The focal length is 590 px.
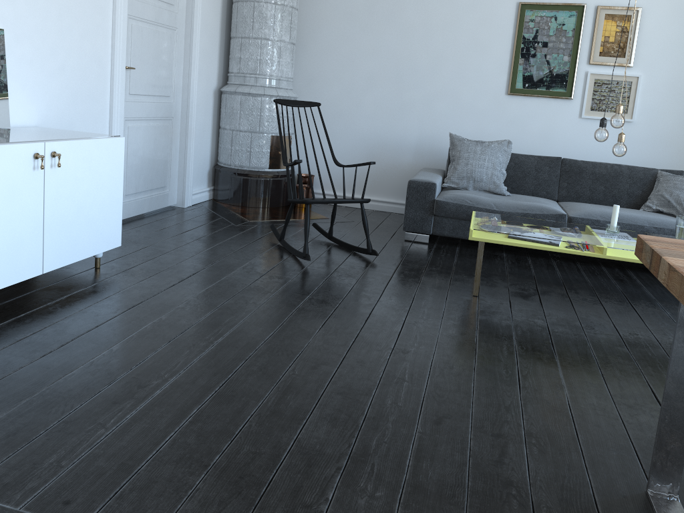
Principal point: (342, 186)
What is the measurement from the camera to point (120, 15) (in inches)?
153

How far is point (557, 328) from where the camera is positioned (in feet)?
9.68

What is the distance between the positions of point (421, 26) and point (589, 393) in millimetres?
3917

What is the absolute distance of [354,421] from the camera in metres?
1.93

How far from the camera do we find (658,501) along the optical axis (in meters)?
1.63

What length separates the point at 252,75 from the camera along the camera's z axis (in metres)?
5.24

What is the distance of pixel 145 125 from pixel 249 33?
4.35 feet

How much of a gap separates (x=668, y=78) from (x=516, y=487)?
14.5ft

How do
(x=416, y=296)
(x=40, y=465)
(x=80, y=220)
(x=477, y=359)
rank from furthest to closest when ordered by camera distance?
(x=416, y=296)
(x=80, y=220)
(x=477, y=359)
(x=40, y=465)

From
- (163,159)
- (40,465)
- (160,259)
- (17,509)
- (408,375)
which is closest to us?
(17,509)

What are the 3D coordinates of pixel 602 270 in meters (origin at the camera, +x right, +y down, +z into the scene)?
(1.85, 0.60, 4.18)

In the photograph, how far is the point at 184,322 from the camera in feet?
8.56

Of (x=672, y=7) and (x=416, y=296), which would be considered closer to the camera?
(x=416, y=296)

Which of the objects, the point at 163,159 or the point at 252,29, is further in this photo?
the point at 252,29

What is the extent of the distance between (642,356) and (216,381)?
6.29 feet

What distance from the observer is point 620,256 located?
3.07 metres

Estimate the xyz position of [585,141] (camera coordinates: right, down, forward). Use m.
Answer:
(2.16, -0.39, 5.23)

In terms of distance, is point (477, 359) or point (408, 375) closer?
point (408, 375)

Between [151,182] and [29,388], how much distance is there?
283 cm

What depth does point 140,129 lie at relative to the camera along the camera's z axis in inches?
174

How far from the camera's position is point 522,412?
211cm

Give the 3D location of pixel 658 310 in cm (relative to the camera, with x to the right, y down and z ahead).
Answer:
(182, 72, 338)

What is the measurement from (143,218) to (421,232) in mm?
2133
